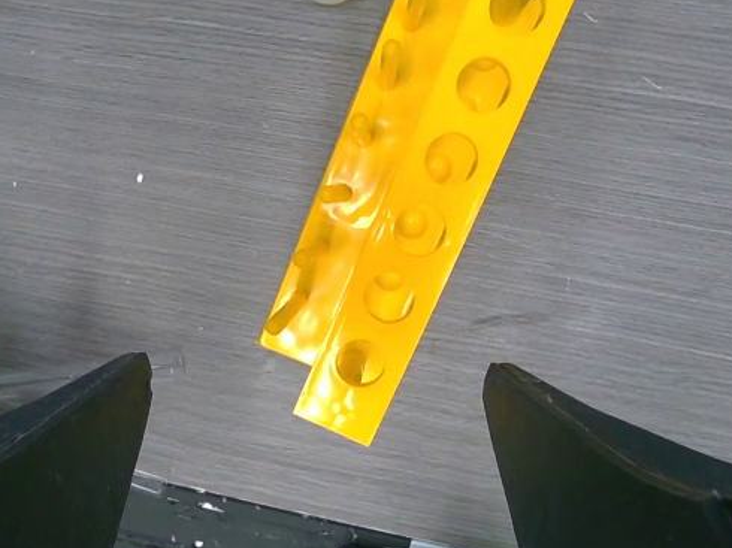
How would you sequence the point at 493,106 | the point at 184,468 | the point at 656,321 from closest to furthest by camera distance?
the point at 493,106 < the point at 656,321 < the point at 184,468

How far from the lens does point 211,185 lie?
341 mm

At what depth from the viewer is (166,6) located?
1.080ft

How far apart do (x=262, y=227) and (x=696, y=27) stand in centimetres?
25.6

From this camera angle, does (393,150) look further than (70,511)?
Yes

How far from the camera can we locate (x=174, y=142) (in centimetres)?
33.9

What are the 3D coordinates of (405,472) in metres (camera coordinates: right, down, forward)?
(0.024, 0.123, 0.359)

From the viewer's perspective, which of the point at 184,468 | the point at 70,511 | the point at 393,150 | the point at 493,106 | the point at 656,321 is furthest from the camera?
the point at 184,468

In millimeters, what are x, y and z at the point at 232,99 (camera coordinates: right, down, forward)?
(-77, -100, 335)

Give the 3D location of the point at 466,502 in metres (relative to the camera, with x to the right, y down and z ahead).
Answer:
(0.062, 0.142, 0.360)

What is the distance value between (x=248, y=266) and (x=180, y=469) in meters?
0.141

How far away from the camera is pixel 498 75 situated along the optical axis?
241 millimetres

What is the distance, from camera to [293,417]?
357 mm

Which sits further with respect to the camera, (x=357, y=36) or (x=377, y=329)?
(x=357, y=36)

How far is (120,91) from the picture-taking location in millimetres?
336

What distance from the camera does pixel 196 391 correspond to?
1.173 ft

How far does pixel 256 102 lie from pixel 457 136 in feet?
0.461

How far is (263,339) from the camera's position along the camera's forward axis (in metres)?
0.349

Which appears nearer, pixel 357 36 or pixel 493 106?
pixel 493 106

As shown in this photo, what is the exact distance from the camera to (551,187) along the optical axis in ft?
1.099

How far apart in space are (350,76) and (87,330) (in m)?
0.222

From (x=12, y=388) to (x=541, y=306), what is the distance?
1.103ft

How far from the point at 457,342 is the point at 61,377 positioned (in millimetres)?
251
